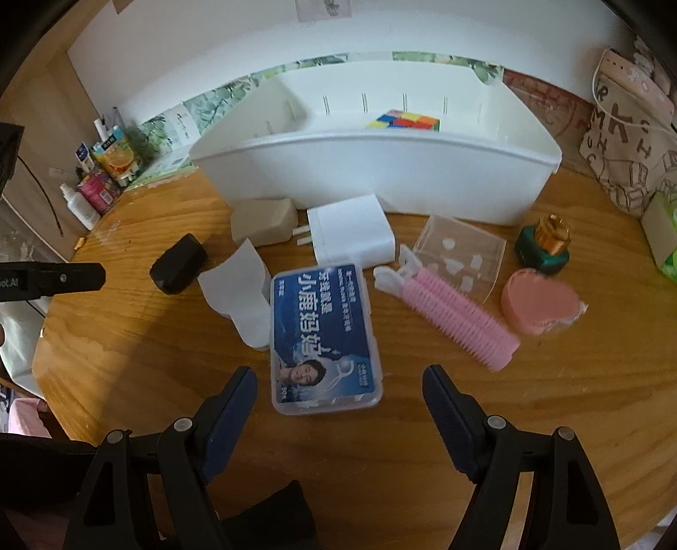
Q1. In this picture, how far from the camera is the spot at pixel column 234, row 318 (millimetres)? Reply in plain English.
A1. In this image, the depth of the spot at pixel column 234, row 318 is roughly 176 millimetres.

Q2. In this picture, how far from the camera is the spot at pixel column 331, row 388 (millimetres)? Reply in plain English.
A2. In this image, the depth of the spot at pixel column 331, row 388 is roughly 126 millimetres.

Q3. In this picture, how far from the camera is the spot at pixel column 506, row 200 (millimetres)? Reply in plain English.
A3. In this image, the depth of the spot at pixel column 506, row 200 is roughly 174 millimetres.

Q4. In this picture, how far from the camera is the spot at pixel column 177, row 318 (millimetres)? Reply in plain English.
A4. In this image, the depth of the spot at pixel column 177, row 318 is roughly 208 millimetres.

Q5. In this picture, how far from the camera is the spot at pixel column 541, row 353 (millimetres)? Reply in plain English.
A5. In this image, the depth of the spot at pixel column 541, row 353 is roughly 141 millimetres.

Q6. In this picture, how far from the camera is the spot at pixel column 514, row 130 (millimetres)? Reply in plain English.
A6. In this image, the depth of the spot at pixel column 514, row 130 is roughly 201 millimetres.

